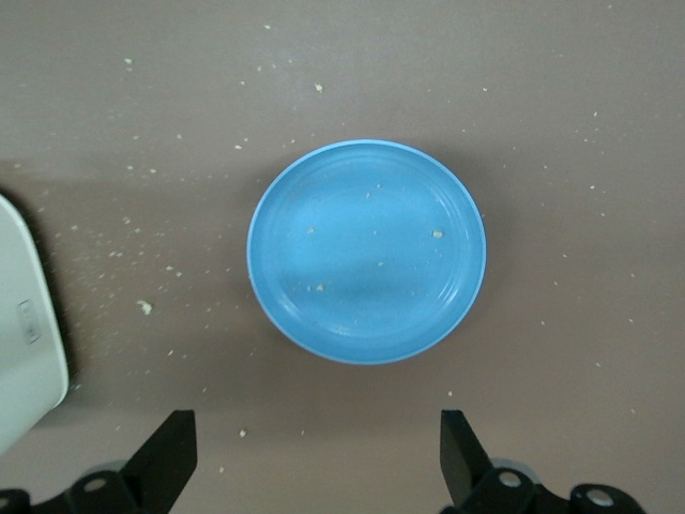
Judging by eye, the white toaster near column 21, row 321 is 13.5 inches from the camera.
From the lens, the blue plate near column 366, row 252 is about 14.3 inches away.
In the comparison between the spot at column 107, row 127 and the spot at column 594, row 440, the closer to the camera is the spot at column 107, row 127.
The white toaster near column 21, row 321 lies at a distance from the blue plate near column 366, row 252 of about 11.6 inches.
In camera coordinates, the spot at column 45, row 313 has a depth of 14.4 inches.
A straight line from the spot at column 167, row 489 to the spot at column 352, row 326 would be 10.5 inches long.
The range from the camera to the spot at column 5, row 160 is 13.6 inches.
